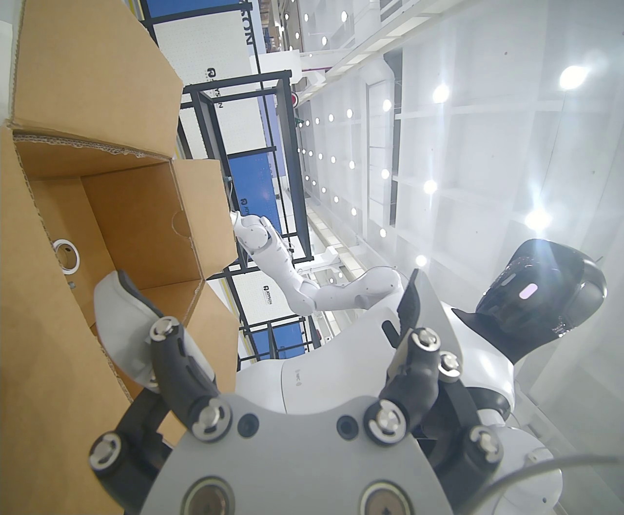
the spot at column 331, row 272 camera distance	7.83 meters
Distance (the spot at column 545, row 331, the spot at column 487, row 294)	0.13 meters
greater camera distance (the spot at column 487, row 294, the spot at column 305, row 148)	The spot at column 305, row 148
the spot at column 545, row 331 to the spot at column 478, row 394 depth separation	0.06 meters
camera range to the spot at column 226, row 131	2.65 meters
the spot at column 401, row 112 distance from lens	5.44 meters
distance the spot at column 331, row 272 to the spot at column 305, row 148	4.70 meters
